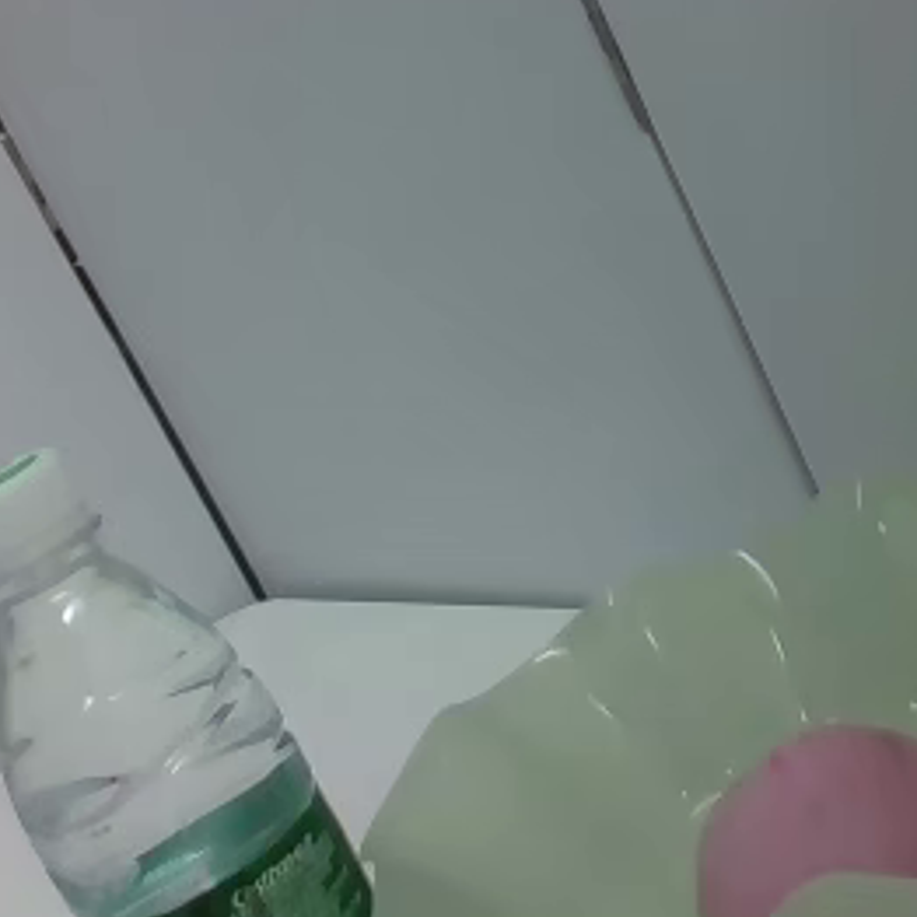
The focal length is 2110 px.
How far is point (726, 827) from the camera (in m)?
0.47
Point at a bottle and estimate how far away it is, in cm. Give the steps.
Pixel: (176, 813)
Opposite edges: (61, 889), (304, 758)
Apparent size = √((304 − 61)² + (889 − 758)²) = 276 px
Physical size ≈ 5.8 cm
Distance from the camera = focal length × physical size ÷ apparent size = 2110 × 5.8 ÷ 276 = 44.3 cm
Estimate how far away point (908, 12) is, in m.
0.51
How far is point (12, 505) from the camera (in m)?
0.44
